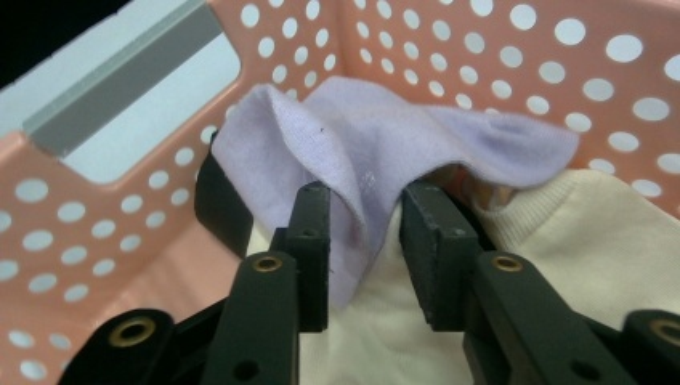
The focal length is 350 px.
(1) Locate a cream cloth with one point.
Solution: <610, 233>
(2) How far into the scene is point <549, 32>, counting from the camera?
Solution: From the viewpoint of this photo, point <549, 32> is 110 mm away.
